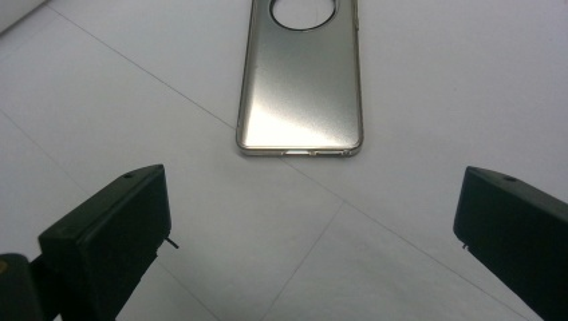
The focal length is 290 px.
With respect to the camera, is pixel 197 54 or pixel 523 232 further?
pixel 197 54

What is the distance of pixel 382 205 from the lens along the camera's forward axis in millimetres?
167

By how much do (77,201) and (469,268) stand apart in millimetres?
239

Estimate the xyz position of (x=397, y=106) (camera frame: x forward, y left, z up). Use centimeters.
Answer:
(19.1, -7.5, 3.5)

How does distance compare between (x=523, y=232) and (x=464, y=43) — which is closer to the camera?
(x=523, y=232)

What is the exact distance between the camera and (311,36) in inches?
8.72

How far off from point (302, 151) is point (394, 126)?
6.1cm

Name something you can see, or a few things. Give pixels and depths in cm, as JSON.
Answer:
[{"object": "white tabletop", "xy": [414, 221], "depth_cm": 16.2}, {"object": "phone case", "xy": [302, 76], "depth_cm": 20.8}]

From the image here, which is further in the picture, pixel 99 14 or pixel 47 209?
pixel 99 14

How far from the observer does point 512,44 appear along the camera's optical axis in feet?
0.652

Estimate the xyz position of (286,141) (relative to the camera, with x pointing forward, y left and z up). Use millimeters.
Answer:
(188, -2, 12)

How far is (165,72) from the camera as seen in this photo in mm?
225

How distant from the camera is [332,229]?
0.166m

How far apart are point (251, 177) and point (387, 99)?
10.4 centimetres

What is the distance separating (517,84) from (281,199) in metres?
0.169

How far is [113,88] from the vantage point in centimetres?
22.5

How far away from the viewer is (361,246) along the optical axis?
0.526 feet

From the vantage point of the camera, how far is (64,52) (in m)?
0.246
